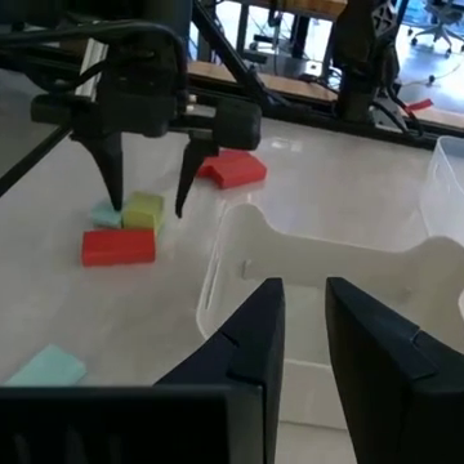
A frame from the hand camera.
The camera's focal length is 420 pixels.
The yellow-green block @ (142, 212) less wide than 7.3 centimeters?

Yes.

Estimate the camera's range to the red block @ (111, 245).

Looks like 36.2 centimeters.

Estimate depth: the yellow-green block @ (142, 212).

About 38.1 centimeters from the camera.

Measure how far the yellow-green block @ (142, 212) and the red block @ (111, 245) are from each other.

I get 4.1 centimeters.

